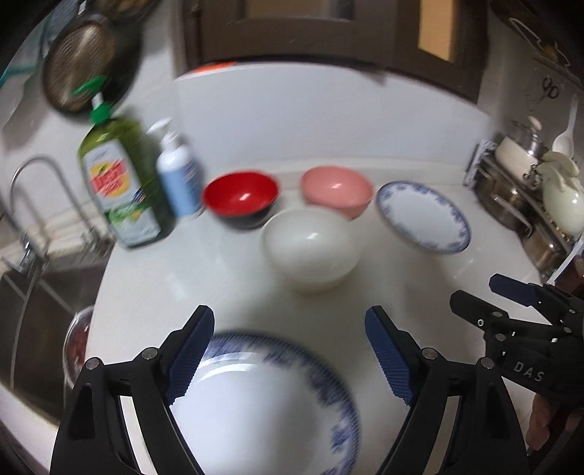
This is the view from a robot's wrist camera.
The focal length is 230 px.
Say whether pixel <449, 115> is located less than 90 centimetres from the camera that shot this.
Yes.
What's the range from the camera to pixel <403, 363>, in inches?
2.6
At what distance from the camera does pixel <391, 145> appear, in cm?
39.8
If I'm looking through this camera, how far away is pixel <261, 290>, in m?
0.277
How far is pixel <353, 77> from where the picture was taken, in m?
0.287
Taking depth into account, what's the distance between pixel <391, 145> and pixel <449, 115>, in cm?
18.1
